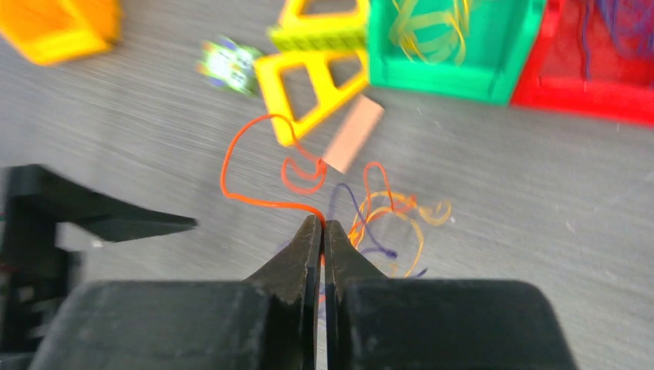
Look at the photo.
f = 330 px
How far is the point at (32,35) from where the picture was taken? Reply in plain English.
Roughly 41.6 centimetres.
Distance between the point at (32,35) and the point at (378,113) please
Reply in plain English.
Roughly 44.7 centimetres in a straight line.
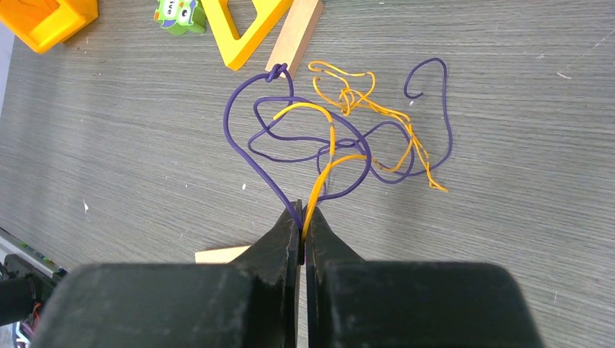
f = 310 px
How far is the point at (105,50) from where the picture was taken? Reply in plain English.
Roughly 43.8 centimetres.
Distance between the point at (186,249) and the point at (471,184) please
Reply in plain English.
Roughly 28.8 centimetres in a straight line.
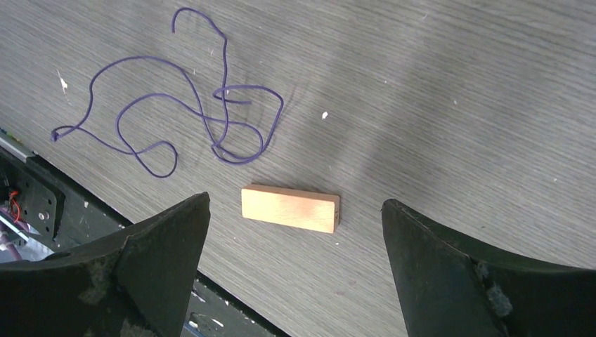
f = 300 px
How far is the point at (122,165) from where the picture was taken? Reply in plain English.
Roughly 30.1 centimetres.
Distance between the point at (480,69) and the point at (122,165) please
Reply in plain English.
Roughly 31.3 centimetres in a straight line.
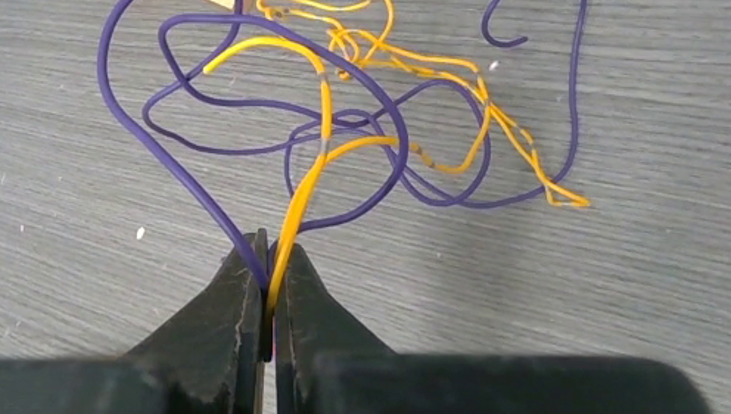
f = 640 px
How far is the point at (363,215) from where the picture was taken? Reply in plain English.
Roughly 25.6 centimetres.
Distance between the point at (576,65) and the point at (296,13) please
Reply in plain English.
Roughly 11.6 centimetres in a straight line.
